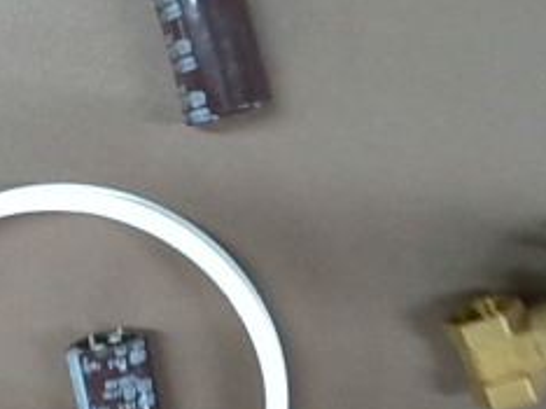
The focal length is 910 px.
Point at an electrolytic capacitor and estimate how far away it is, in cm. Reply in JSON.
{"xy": [201, 19], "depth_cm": 28.1}
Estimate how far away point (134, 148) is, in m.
0.315
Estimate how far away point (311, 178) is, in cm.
31.4
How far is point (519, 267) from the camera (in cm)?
31.7
